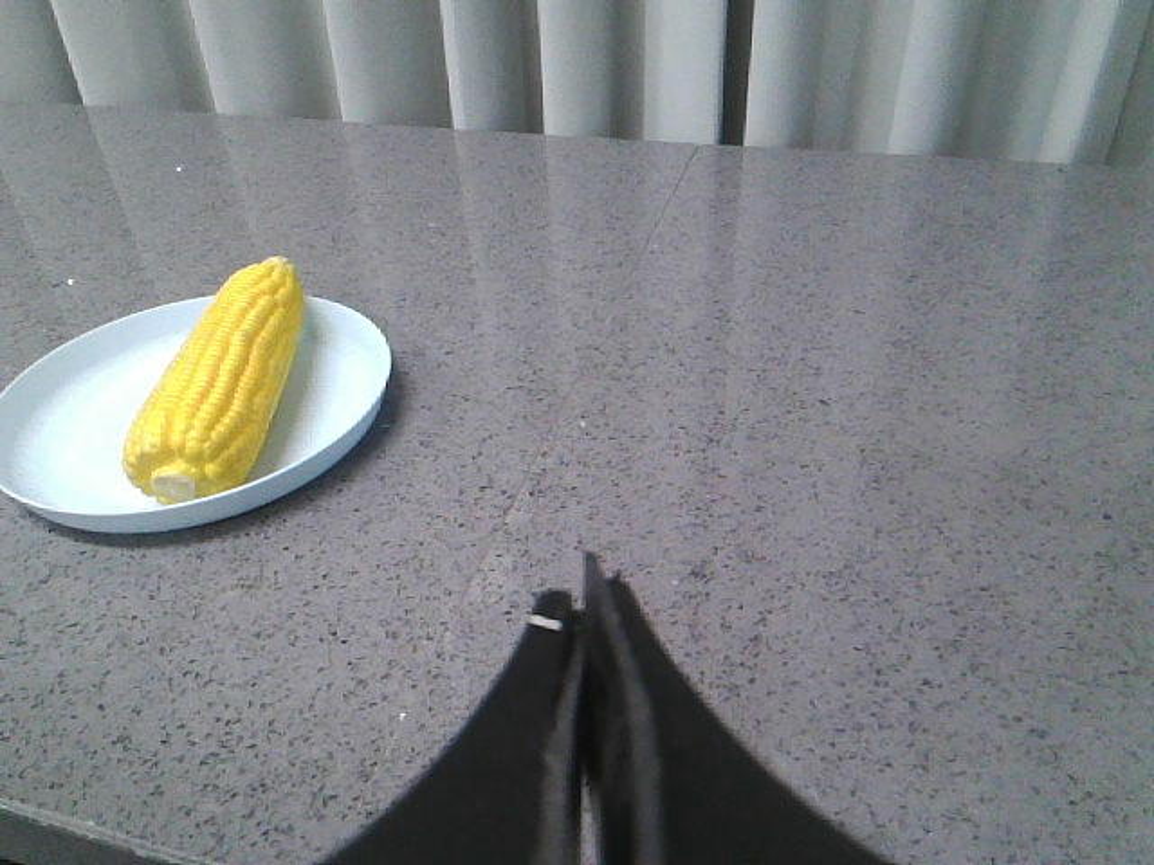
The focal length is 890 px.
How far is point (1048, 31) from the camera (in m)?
0.650
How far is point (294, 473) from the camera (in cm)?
37.6
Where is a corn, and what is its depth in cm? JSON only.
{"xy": [217, 375], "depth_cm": 39.1}
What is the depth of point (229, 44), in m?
0.823
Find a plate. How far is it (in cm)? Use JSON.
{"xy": [334, 386], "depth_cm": 45.1}
